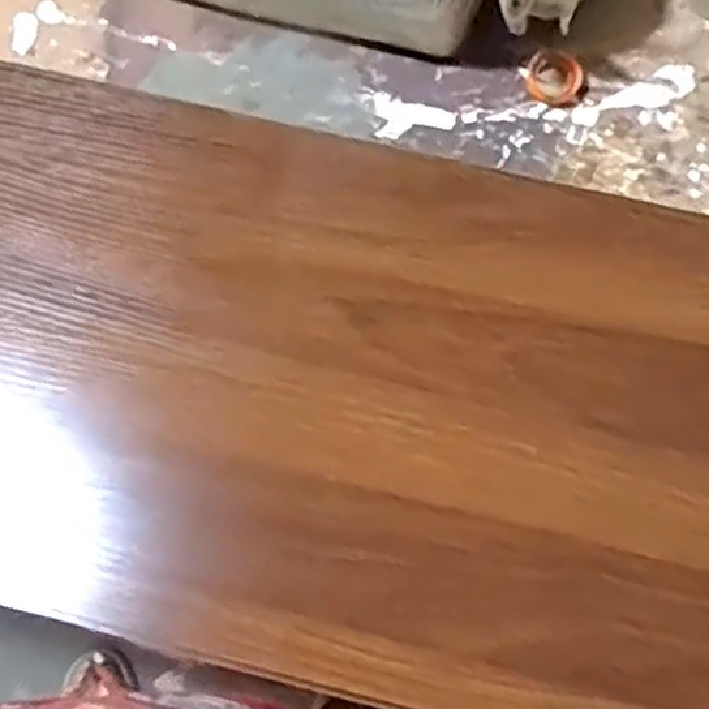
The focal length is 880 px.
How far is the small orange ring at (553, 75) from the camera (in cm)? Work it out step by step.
Edges: (521, 76), (585, 76)
Real size ≈ 4.8 cm
Size in pixels = 585 - 521 = 64 px
Depth = focal length * real size / size in pixels = 880 * 4.8 / 64 = 66.0 cm
